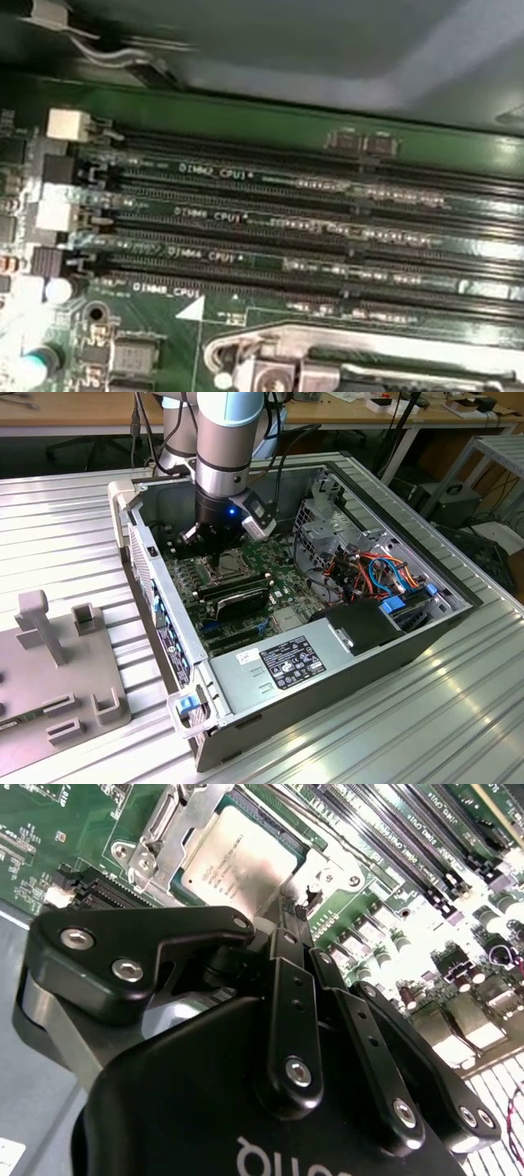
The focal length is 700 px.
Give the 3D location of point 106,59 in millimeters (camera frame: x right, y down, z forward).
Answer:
(-34, -30, 153)

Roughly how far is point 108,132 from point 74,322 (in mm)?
48

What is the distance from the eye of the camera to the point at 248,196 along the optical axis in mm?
174

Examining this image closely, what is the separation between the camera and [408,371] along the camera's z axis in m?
0.175

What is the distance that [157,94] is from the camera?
6.84 inches

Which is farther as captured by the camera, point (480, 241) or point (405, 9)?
point (480, 241)

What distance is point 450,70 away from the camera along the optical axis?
13.2cm

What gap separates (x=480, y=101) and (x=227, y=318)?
0.259 feet

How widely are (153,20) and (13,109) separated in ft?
0.183

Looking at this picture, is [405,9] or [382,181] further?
[382,181]

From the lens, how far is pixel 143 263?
0.172 metres

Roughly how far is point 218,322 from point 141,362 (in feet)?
0.071

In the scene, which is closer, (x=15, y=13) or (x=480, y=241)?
(x=15, y=13)

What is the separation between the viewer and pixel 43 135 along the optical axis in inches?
6.81

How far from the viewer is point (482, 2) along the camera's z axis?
0.334 feet

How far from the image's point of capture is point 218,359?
0.569 ft

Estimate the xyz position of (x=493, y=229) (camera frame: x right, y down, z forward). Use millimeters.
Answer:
(58, 9, 176)

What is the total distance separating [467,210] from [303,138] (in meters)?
0.045

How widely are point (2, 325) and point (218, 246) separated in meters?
0.057

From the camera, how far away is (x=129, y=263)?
17.1cm

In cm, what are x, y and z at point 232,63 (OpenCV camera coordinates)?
(-0.7, -3.1, 16.6)
